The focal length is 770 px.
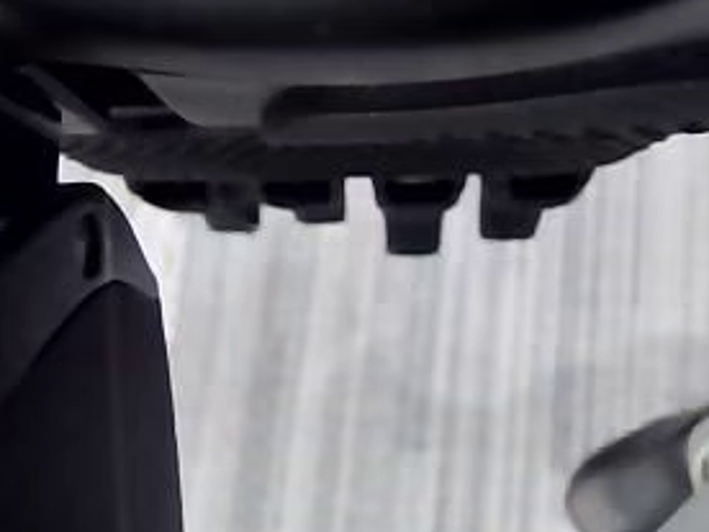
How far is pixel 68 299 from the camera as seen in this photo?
0.07 metres

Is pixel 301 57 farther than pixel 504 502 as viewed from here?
No

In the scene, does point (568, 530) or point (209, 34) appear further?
point (568, 530)

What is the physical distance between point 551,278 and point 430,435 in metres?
0.15

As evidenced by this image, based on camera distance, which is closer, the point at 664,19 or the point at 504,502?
the point at 664,19

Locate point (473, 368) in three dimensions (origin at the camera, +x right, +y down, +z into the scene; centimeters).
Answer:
(8.9, 7.9, 59.8)

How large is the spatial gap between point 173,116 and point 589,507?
1.880ft

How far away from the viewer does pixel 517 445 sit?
0.59 meters

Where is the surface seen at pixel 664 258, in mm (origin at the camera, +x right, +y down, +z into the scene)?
(222, -5, 586)

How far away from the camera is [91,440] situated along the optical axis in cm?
7.2

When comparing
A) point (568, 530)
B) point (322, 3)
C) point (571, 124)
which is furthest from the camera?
point (568, 530)

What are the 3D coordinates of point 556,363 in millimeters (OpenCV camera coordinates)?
(148, 73, 590)

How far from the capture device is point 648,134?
82 mm

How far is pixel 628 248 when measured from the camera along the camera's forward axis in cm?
58.9

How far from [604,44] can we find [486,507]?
572 mm

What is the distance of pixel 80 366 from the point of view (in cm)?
7.2

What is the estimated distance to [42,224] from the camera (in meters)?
0.07

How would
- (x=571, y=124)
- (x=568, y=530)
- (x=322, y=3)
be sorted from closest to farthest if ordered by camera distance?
1. (x=322, y=3)
2. (x=571, y=124)
3. (x=568, y=530)

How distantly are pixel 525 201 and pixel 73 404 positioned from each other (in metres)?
0.06

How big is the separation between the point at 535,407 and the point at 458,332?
0.255ft

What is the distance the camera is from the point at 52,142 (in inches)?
2.79

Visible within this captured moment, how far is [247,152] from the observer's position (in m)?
0.08

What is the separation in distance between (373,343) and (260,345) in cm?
9.3
